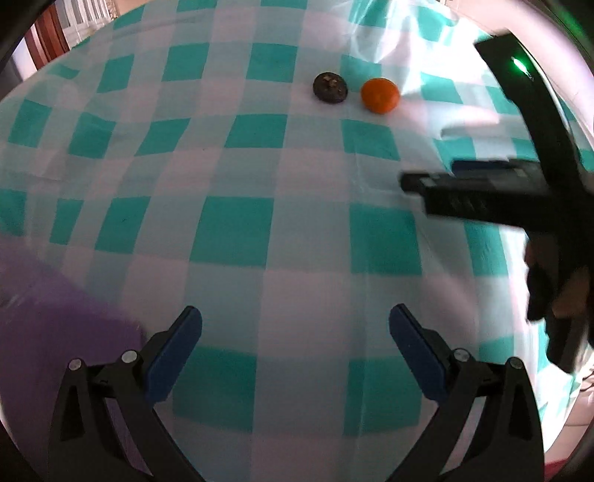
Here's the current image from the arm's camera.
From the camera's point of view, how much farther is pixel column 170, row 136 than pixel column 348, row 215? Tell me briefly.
Just about 3.7 centimeters.
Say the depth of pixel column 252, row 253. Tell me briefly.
Close to 15.2 centimeters.
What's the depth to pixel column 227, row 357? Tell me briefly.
I'd estimate 12.3 centimeters.
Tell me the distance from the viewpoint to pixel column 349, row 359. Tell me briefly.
Roughly 12.4 centimeters from the viewpoint.
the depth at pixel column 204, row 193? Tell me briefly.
Its depth is about 17.2 centimeters.
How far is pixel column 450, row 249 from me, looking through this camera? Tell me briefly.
Looks like 15.7 centimeters.
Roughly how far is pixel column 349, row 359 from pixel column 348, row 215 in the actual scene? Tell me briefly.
10.1 centimeters
